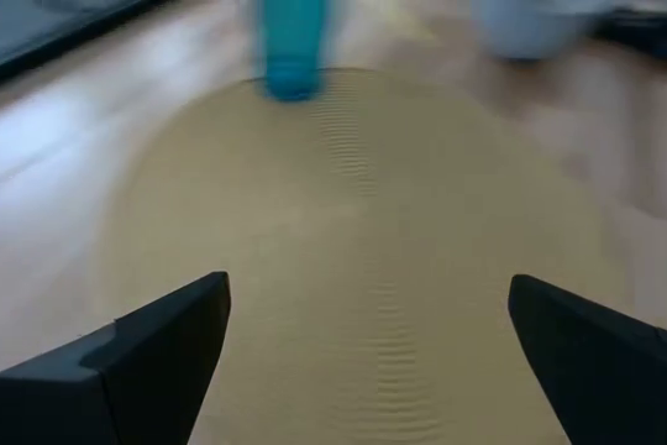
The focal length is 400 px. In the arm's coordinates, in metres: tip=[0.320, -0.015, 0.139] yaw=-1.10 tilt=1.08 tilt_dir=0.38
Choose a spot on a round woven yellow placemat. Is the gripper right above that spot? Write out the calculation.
Round woven yellow placemat: pixel (367, 198)
Spot straight below the gripper: (320, 433)
Gap right in the picture ≈ 0.029 m
Gap up in the picture ≈ 0.163 m
Picture right, in the arm's axes = (cos(yaw), sin(yaw)) = (cos(-1.10), sin(-1.10)) = (0.454, -0.891)
Picture up, in the arm's axes = (-sin(yaw), cos(yaw)) = (0.891, 0.454)
Move = gap right × picture right + gap up × picture up = 0.029 × (0.454, -0.891) + 0.163 × (0.891, 0.454) = (0.158, 0.048) m
Goal = tip + move = (0.320, -0.015) + (0.158, 0.048) = (0.478, 0.033) m
Distance to move = √(0.158² + 0.048²) = 0.165 m
Lined up (within 0.02 m)? 0.165 ≥ 0.02, so no
